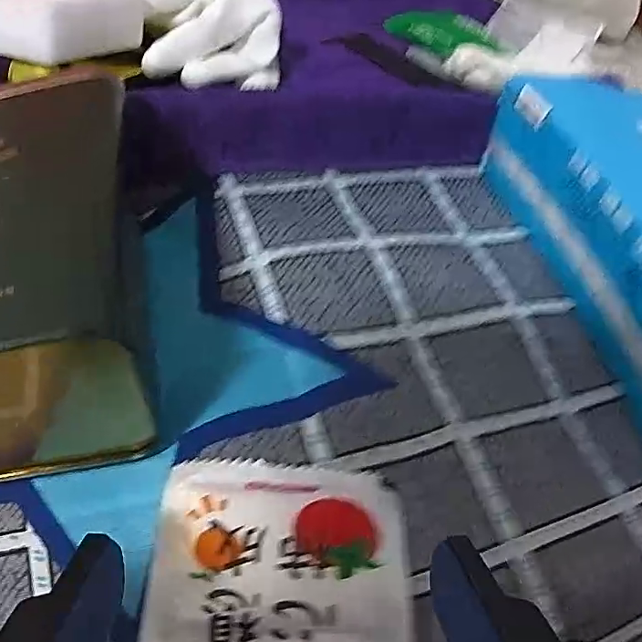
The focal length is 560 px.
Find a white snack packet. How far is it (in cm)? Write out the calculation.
Position in the image: (278, 579)
Edge pixels: (152, 575), (408, 587)
Apparent size = √((408 − 152)² + (587 − 575)²) = 256 px
Physical size ≈ 6.6 cm
Distance = focal length × physical size ÷ apparent size = 560 × 6.6 ÷ 256 = 14.4 cm
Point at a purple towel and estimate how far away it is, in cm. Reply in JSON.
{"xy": [334, 114], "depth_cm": 19.9}
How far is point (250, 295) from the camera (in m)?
0.185
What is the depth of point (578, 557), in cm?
14.1
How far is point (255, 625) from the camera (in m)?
0.131
